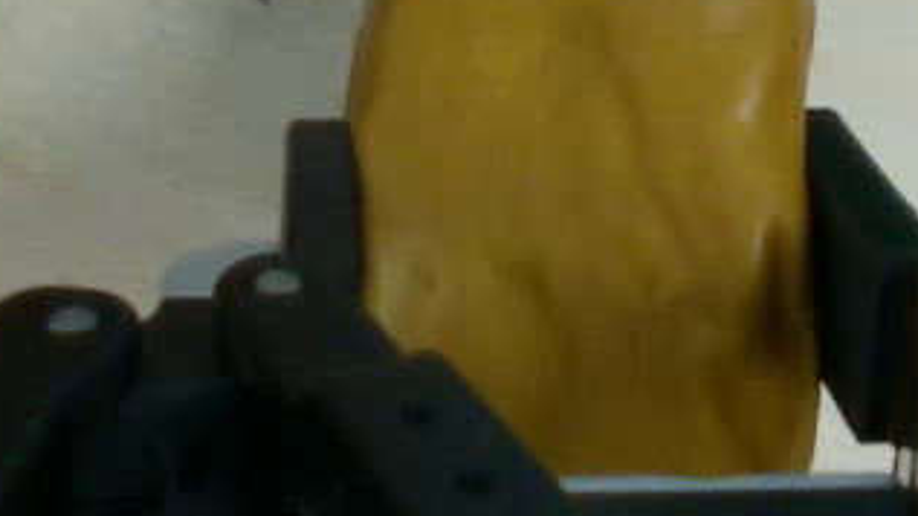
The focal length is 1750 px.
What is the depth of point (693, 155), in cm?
17.3
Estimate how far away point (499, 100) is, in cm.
17.7
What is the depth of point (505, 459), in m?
0.111
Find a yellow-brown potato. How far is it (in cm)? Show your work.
Pixel: (598, 137)
Endpoints: (358, 153), (804, 147)
Apparent span = √((804 − 358)² + (153 − 147)²) = 446 px
Actual span ≈ 4.5 cm
Distance = focal length × actual span ÷ apparent span = 1750 × 4.5 ÷ 446 = 17.7 cm
